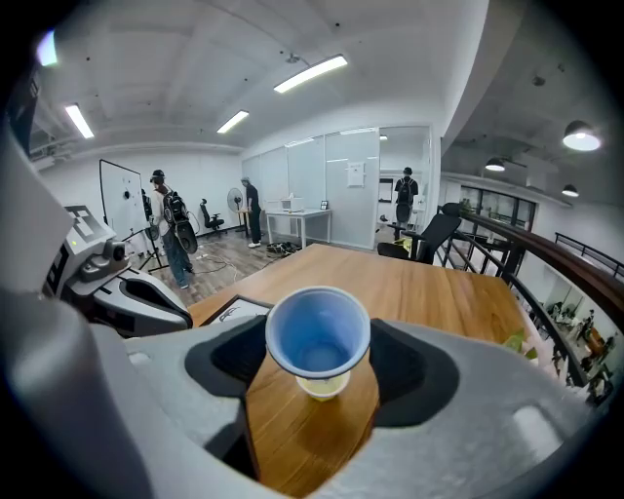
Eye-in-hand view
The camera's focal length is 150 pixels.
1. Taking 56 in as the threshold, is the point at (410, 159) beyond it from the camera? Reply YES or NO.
YES
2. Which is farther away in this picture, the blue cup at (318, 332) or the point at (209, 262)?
point at (209, 262)
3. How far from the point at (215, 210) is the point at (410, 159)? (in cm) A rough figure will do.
622
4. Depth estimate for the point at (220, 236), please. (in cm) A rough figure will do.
425
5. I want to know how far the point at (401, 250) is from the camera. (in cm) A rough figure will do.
160
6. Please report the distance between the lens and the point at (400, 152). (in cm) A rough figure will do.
348
